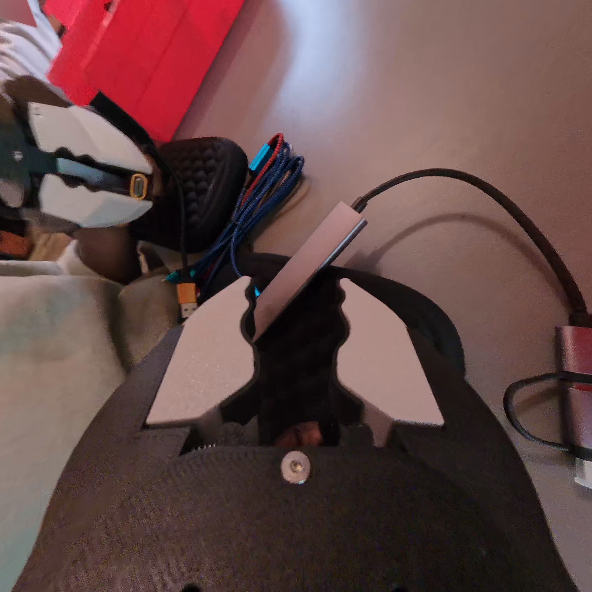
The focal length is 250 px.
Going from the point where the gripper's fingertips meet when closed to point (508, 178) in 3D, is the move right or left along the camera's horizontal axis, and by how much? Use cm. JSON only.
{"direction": "right", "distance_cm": 11.4}

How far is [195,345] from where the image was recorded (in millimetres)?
84

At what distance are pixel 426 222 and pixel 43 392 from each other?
274 millimetres

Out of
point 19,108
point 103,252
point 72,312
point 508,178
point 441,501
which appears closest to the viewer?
point 441,501

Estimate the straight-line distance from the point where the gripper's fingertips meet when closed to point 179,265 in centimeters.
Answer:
17.9

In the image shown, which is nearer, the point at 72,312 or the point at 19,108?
the point at 19,108

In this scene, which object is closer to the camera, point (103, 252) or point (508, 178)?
point (508, 178)

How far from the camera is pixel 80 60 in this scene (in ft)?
1.242

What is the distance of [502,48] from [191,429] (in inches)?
9.98

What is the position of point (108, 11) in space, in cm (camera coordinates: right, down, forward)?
(-28.2, -42.6, 37.2)

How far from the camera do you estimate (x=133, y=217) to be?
0.158 metres

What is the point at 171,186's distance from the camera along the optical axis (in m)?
0.269

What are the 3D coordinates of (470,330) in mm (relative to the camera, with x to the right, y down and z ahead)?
(89, 18, 126)

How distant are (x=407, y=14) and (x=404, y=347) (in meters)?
0.263

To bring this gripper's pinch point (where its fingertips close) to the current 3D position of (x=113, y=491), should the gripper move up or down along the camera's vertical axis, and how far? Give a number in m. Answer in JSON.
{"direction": "down", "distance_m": 0.047}

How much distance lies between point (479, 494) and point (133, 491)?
0.067 m

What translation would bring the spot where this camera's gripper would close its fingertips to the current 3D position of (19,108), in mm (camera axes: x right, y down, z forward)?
(-176, -112, 14)

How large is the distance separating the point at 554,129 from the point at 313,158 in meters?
0.145

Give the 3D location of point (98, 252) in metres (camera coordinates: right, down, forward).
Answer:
(-0.238, -0.052, 0.300)

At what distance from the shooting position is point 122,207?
5.89 inches

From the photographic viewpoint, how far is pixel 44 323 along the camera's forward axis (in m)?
0.203

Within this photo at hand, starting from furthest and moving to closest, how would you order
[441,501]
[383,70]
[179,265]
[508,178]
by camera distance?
[179,265], [383,70], [508,178], [441,501]

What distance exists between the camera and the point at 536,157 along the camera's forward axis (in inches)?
5.07

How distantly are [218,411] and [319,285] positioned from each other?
103 mm

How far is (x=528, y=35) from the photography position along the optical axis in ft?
0.475

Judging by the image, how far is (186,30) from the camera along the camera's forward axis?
296mm

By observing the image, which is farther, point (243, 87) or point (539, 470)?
point (243, 87)
